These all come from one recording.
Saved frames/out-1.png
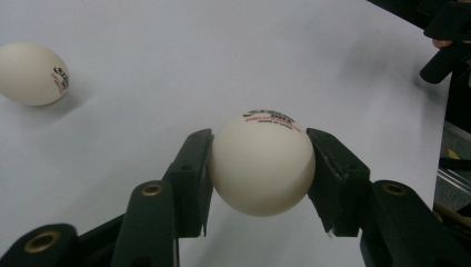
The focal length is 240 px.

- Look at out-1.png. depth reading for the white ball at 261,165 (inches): 2.7
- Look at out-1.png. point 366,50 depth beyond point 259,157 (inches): 9.3
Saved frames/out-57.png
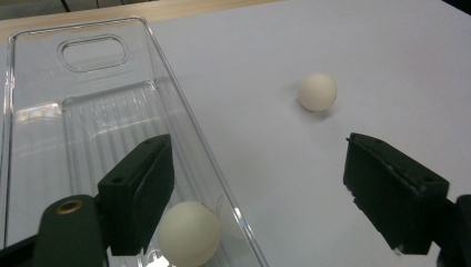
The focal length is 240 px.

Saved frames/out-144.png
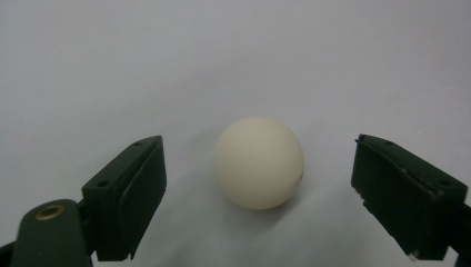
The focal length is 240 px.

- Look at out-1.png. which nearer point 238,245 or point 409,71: point 238,245
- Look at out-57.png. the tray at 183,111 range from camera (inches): 9.8
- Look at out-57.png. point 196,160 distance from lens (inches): 8.5
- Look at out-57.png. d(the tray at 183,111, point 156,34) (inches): 5.6
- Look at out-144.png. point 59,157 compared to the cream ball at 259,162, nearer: cream ball at 259,162
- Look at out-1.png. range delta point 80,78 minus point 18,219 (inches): 2.4
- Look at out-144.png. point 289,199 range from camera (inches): 4.7
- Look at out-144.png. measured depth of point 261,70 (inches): 6.5
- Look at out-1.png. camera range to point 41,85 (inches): 5.8
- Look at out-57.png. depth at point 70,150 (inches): 8.3
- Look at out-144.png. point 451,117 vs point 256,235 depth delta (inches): 1.7
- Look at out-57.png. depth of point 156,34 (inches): 12.7
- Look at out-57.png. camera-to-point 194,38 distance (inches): 12.8
